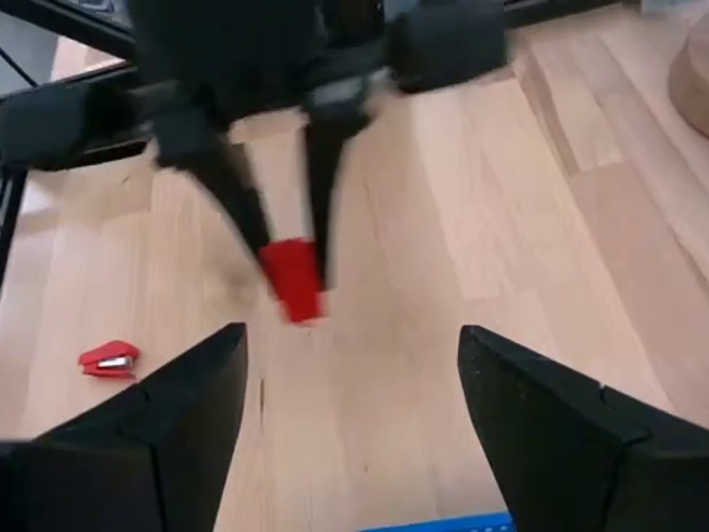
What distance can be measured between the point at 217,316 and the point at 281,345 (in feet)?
0.182

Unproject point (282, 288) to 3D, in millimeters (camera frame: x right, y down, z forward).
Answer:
(-30, 9, 195)

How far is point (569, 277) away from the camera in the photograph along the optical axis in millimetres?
328

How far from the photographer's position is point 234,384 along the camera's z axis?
3.55 inches

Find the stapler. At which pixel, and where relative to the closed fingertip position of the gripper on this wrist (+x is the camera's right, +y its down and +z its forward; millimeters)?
[108,356], offset (-176, 46, 218)

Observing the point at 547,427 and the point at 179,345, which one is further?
the point at 179,345

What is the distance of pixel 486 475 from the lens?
0.919 feet

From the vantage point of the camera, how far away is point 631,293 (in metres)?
0.318

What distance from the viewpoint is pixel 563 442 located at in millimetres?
73

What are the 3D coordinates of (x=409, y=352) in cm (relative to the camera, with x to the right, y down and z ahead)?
(3.5, 5.6, 31.8)

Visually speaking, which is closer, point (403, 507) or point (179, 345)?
point (403, 507)

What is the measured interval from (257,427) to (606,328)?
22.8 cm

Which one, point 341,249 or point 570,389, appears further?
point 341,249

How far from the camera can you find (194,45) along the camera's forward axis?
0.526ft

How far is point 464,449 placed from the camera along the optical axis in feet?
0.943

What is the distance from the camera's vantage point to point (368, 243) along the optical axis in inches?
14.18

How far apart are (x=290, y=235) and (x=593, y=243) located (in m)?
0.214

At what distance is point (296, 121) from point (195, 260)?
0.155m
